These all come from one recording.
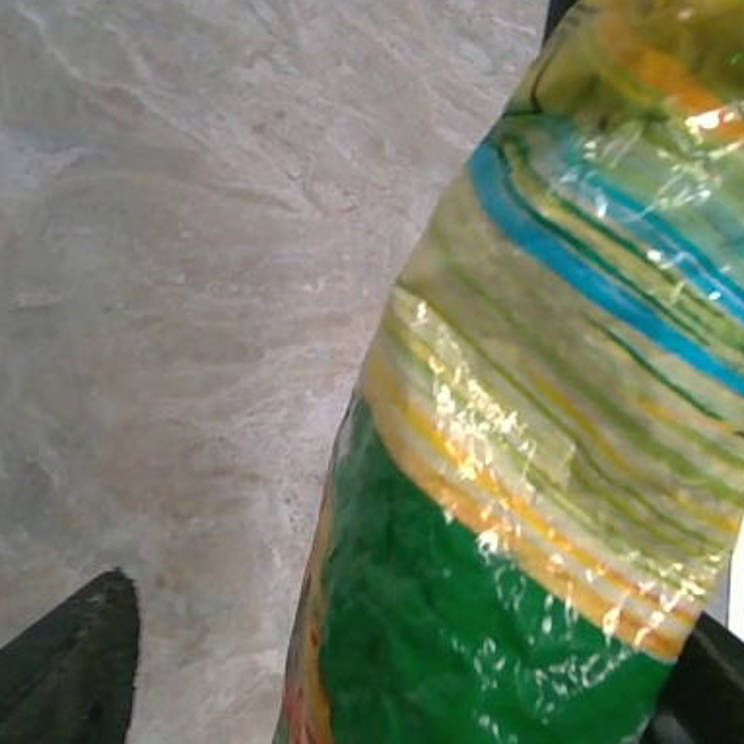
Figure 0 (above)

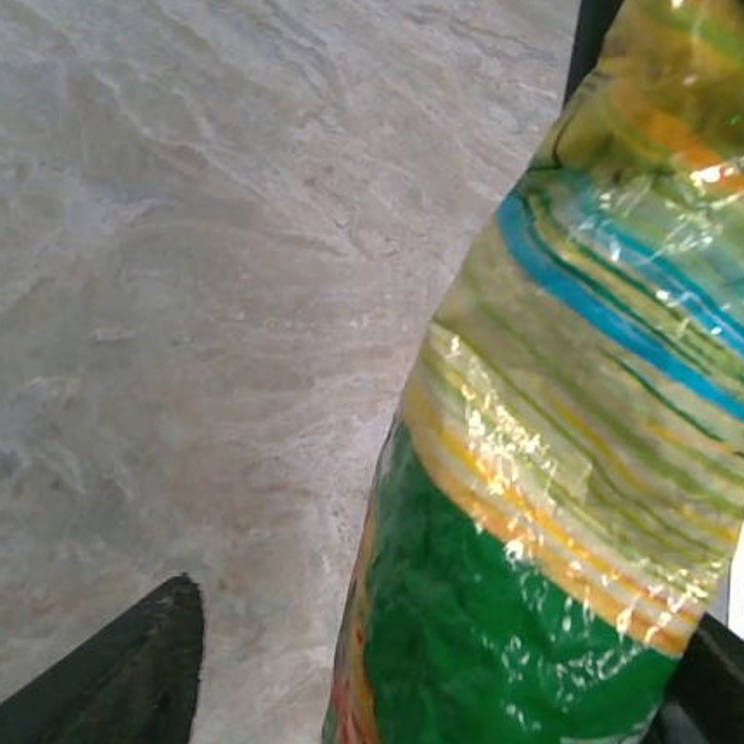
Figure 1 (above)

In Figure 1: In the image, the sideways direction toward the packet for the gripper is right.
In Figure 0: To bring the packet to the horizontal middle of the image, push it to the left.
